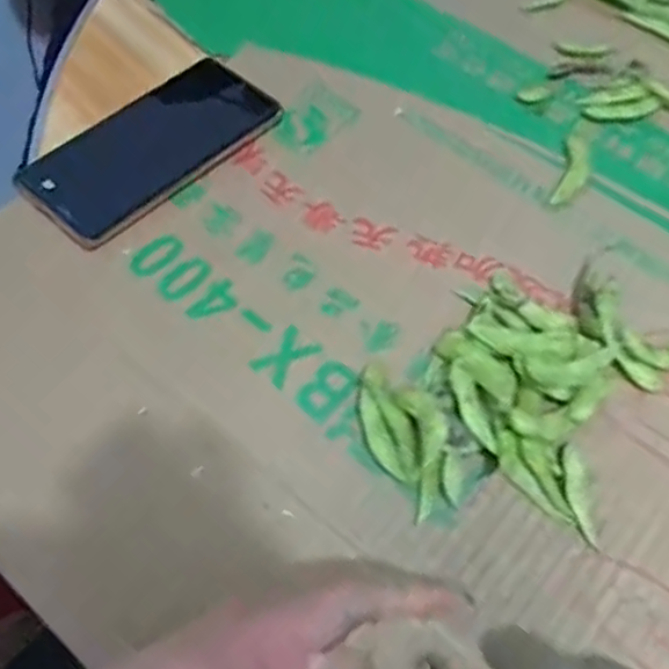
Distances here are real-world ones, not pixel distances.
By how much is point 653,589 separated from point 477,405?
113 mm

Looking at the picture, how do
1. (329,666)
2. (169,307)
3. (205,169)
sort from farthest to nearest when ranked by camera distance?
(205,169) > (169,307) > (329,666)

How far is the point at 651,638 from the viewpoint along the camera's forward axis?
35.4 centimetres

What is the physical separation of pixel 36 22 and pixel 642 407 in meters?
0.815

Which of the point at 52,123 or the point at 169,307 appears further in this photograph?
the point at 52,123

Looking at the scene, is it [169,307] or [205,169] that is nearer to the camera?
[169,307]

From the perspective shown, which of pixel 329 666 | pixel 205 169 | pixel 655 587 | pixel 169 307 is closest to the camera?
pixel 329 666

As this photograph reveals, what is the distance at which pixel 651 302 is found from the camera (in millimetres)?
447

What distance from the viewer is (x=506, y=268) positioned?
45.9cm

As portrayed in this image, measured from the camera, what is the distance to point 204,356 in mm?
400

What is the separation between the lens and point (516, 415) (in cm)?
37.5

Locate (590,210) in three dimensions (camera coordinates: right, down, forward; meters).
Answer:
(0.156, -0.076, 0.481)

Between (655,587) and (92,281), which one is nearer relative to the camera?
(655,587)

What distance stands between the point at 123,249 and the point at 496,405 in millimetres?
222

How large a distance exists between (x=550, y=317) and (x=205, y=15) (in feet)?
1.164

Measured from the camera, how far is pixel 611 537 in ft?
1.225

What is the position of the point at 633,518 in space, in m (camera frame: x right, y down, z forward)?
(0.143, 0.089, 0.381)

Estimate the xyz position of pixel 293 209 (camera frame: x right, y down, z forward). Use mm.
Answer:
(-25, -76, 461)

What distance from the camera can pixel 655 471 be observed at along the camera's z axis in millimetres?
396

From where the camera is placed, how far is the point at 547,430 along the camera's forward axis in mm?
376

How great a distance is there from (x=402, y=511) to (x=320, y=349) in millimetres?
98

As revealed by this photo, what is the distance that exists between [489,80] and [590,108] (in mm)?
73

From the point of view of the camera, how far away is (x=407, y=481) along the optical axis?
374 millimetres
